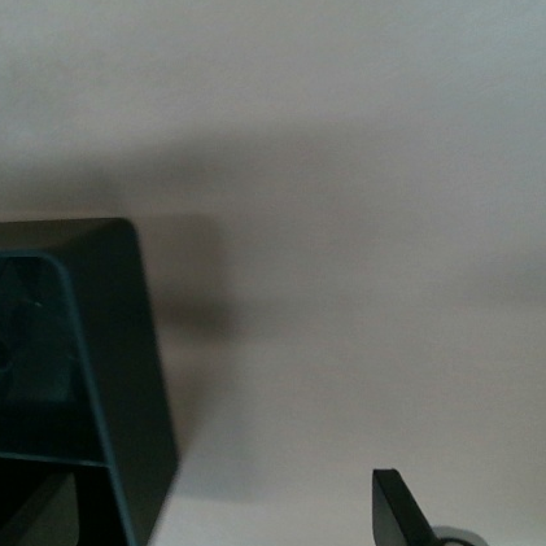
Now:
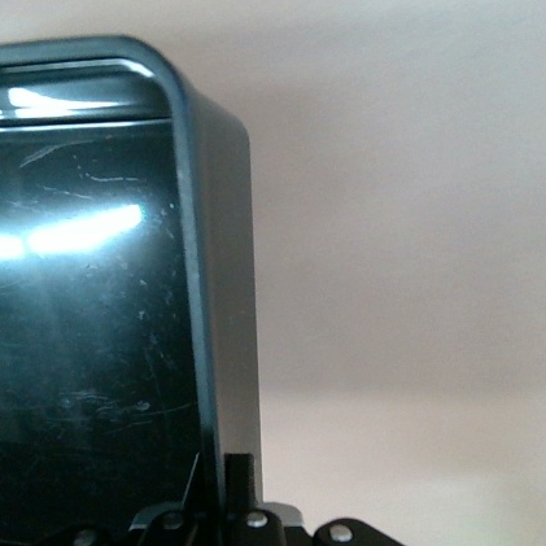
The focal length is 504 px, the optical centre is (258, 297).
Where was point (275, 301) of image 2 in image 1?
[435, 302]
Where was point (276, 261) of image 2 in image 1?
[447, 256]
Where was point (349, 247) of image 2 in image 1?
[537, 248]
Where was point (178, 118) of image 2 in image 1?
moved
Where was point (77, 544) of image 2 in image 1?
on the gripper
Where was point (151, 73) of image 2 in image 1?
moved
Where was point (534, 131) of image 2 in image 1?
out of view
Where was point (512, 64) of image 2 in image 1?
out of view
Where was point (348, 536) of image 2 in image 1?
on the gripper
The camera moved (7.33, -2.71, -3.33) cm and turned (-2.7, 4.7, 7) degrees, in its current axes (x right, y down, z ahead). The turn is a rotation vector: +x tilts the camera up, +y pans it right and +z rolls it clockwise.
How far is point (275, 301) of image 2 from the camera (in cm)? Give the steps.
In image 1: (435, 302)
Lens distortion: small
Corrected for the turn = (435, 302) rotated by (2.7, -4.7, -7) degrees = (388, 260)
Parallax in x = 388 − 275 = 113 px
Pixels from centre = 388 − 258 = 130 px
Depth = (focal length × move right − pixels from centre × move ahead) ÷ parallax = (504 × 7.33 − 130 × (-3.33)) ÷ 113 = (3694.32 − (-432.9)) ÷ 113 = 4127.22 ÷ 113 = 36.5 cm
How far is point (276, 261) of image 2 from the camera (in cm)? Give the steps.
In image 1: (447, 256)
Lens distortion: small
Corrected for the turn = (447, 256) rotated by (2.7, -4.7, -7) degrees = (395, 214)
Parallax in x = 395 − 276 = 119 px
Pixels from centre = 395 − 258 = 137 px
Depth = (focal length × move right − pixels from centre × move ahead) ÷ parallax = (504 × 7.33 − 137 × (-3.33)) ÷ 119 = (3694.32 − (-456.21)) ÷ 119 = 4150.53 ÷ 119 = 34.9 cm
